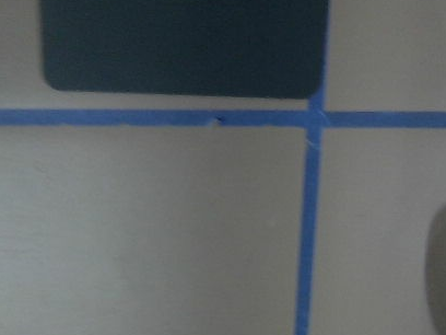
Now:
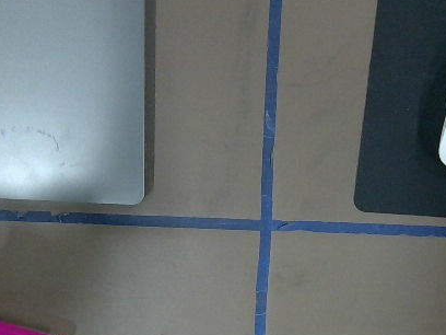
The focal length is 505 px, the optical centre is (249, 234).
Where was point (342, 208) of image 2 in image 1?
[28, 86]
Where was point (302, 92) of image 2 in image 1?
out of view
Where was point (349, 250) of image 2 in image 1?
[49, 150]
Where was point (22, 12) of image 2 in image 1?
out of view
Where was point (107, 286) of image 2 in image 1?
out of view
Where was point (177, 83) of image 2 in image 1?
out of view
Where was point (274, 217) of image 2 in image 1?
out of view
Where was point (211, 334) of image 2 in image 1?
out of view
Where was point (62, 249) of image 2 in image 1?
out of view
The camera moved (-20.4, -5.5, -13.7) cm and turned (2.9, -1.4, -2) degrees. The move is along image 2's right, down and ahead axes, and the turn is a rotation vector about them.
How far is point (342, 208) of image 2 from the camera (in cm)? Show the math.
In image 1: (28, 86)
Lens distortion: small
With the camera's turn undone = (28, 86) rotated by (-2.9, 1.4, 2) degrees = (50, 108)
Shift in x = 50 − 342 = -292 px
Pixels from centre = 50 − 249 = -199 px
Depth = (focal length × move right − pixels from centre × move ahead) / shift = (505 × (-20.4) − (-199) × (-13.7)) / (-292) = (-10302 − 2726.3) / (-292) = -13028.3 / (-292) = 44.6 cm
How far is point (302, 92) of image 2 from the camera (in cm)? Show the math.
In image 1: out of view, so can't triangulate
Depth by eye ≈ 42.3 cm
